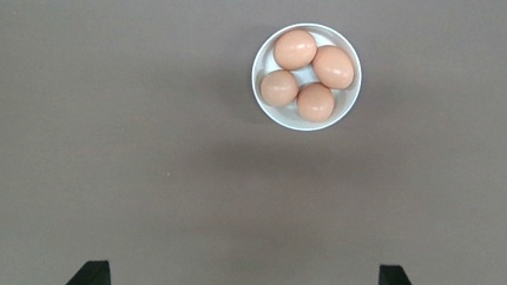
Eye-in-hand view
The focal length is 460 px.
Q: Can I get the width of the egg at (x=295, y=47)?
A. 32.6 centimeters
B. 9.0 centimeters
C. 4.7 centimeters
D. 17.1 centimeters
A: C
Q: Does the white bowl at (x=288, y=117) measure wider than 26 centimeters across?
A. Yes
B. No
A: B
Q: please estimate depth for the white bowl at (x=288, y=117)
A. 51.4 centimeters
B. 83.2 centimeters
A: A
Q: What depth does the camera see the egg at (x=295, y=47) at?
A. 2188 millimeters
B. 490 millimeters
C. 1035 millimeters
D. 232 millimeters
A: B
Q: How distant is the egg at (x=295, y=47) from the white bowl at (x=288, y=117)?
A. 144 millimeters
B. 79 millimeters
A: B
